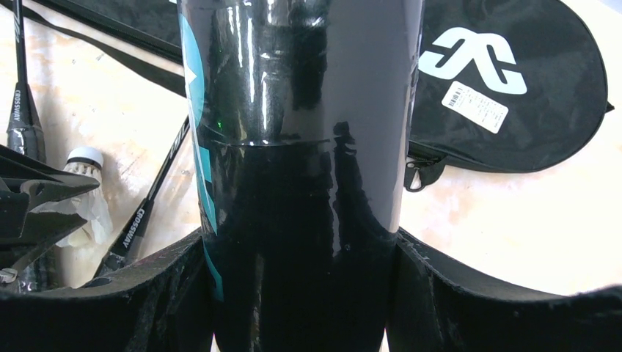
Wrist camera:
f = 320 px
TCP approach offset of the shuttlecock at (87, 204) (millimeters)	66
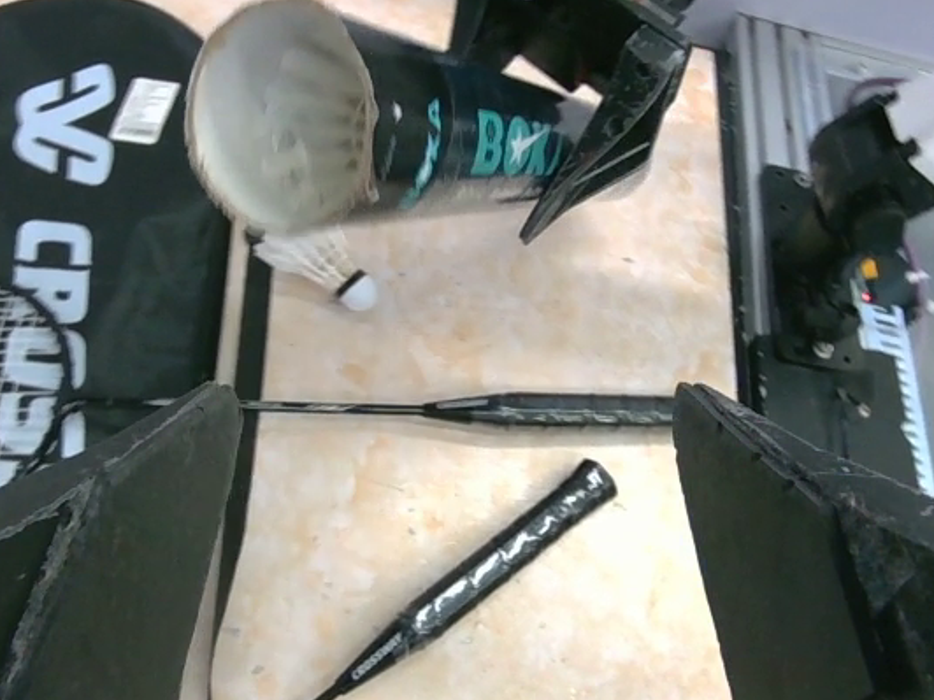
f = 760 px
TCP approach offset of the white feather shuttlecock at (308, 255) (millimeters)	283
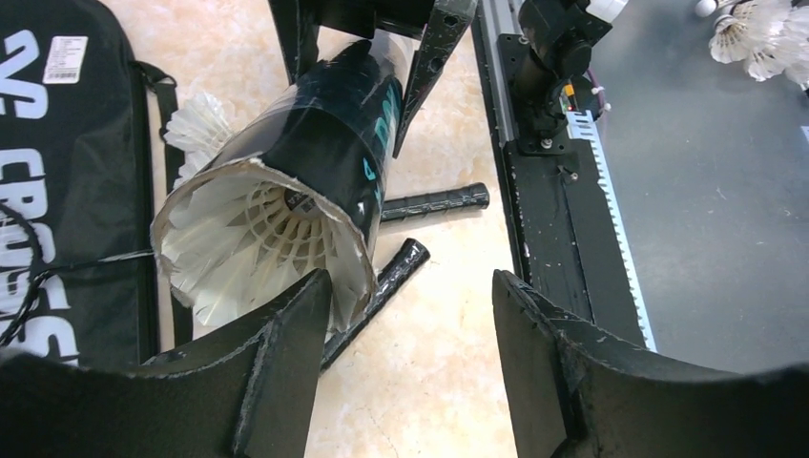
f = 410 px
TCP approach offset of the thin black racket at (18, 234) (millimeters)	148
